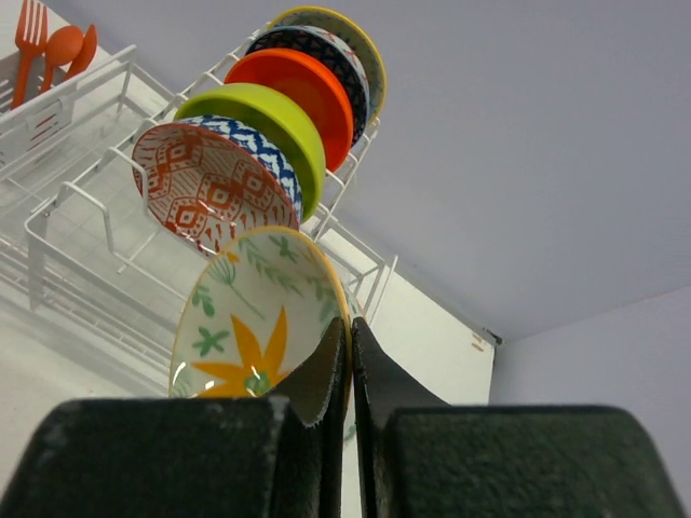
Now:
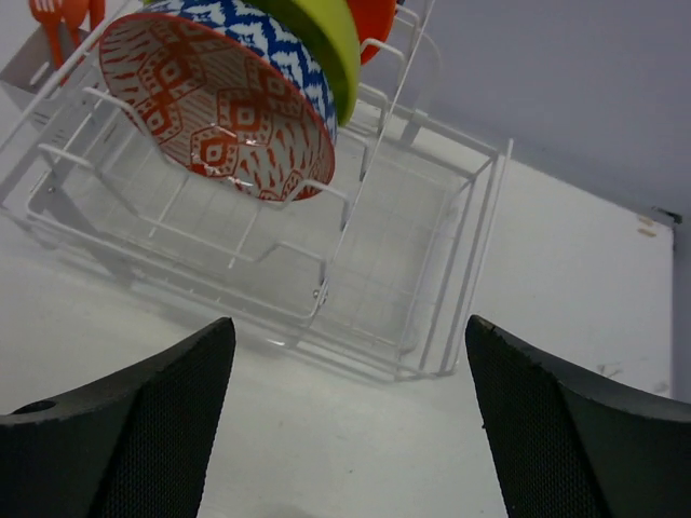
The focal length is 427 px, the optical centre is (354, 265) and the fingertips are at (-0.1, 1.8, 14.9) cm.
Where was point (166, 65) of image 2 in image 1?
[177, 147]
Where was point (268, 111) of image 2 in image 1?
[239, 198]
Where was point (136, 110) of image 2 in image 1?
[146, 173]
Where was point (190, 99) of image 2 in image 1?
[182, 173]
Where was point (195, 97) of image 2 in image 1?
[187, 173]
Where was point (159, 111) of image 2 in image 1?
[157, 176]
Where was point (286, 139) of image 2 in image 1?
[248, 222]
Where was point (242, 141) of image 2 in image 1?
[211, 214]
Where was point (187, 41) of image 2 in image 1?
[200, 136]
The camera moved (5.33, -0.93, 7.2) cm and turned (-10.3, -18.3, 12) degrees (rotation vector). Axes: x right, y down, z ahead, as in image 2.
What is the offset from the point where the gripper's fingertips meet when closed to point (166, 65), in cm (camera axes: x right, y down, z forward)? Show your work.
Match in image 1: (177, 147)
Lens distortion: small
With the camera's turn undone = (177, 147) rotated by (10.3, 18.3, -12) degrees = (289, 99)
Shift in x = 289 - 166 = 123 px
Pixels from centre = 289 - 354 = -65 px
Depth = (focal length · move right - pixels from centre · move ahead) / shift = (427 · 5.33 - (-65) · 7.2) / 123 = (2275.91 - (-468)) / 123 = 2743.91 / 123 = 22.3 cm
Right of the camera ≈ -10.0 cm
Down from the camera ≈ -10.7 cm
Offset = (right, down, depth) - fingertips = (-10.0, -10.7, 22.3) - (-0.1, 1.8, 14.9) = (-9.9, -12.5, 7.4) cm
If I closed now, would that point be between the fingertips? no
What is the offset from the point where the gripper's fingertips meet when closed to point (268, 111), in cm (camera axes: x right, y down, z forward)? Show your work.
Match in image 1: (239, 198)
Lens distortion: small
With the camera's turn undone = (239, 198) rotated by (10.3, 18.3, -12) degrees = (356, 132)
Shift in x = 356 - 268 = 88 px
Pixels from centre = 356 - 354 = 2 px
Depth = (focal length · move right - pixels from centre · move ahead) / shift = (427 · 5.33 - 2 · 7.2) / 88 = (2275.91 - 14.4) / 88 = 2261.51 / 88 = 25.7 cm
Right of the camera = (x - centre x) · depth / focal length = (268 - 354) · 25.7 / 427 = -5.2 cm
Down from the camera = (y - centre y) · depth / focal length = (111 - 265) · 25.7 / 427 = -9.3 cm
Offset = (right, down, depth) - fingertips = (-5.2, -9.3, 25.7) - (-0.1, 1.8, 14.9) = (-5.1, -11.1, 10.8) cm
If I closed now, would that point be between the fingertips? no
